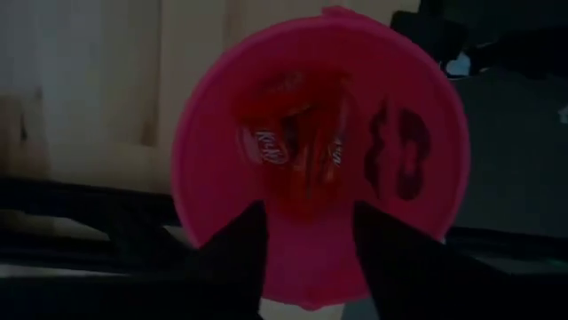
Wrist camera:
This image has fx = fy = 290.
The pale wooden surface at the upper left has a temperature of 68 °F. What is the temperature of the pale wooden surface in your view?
68 °F

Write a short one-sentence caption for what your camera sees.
Red-wrapped KitKat snacks lie in a pink bucket in a dimly lit scene.

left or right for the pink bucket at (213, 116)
Left.

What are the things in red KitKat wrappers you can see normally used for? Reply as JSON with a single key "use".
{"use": "eating as a snack"}

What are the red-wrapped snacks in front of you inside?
A pink bucket

